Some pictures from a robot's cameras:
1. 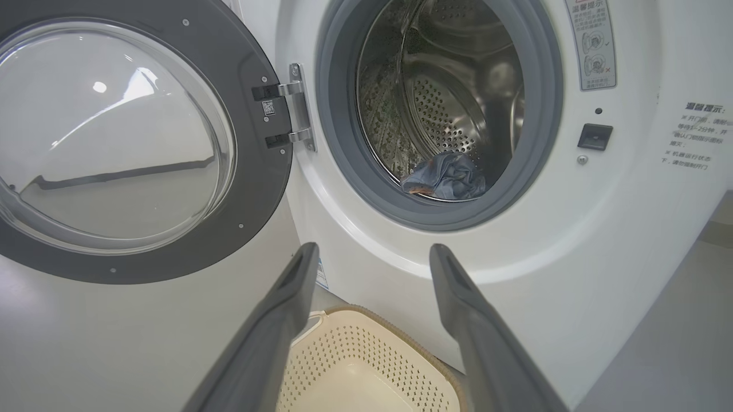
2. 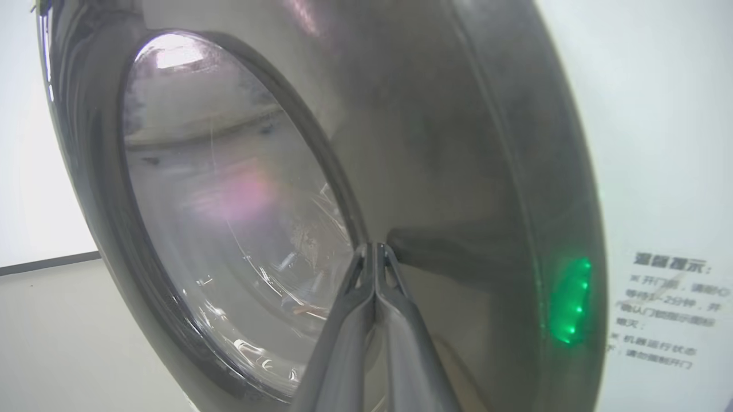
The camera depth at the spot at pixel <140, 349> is 28.6 inches.
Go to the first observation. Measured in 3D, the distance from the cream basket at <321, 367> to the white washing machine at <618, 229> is 18.6 inches.
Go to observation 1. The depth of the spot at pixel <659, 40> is 6.9 inches.
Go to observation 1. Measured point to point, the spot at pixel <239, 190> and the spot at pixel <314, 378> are 13.7 inches apart.
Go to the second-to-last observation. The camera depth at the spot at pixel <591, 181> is 9.7 inches.
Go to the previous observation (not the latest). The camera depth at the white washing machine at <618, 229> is 9.2 inches.
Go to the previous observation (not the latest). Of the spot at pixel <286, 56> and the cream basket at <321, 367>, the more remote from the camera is the cream basket at <321, 367>.
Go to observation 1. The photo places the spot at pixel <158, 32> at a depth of 12.7 inches.
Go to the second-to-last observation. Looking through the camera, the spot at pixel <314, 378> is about 19.1 inches away.
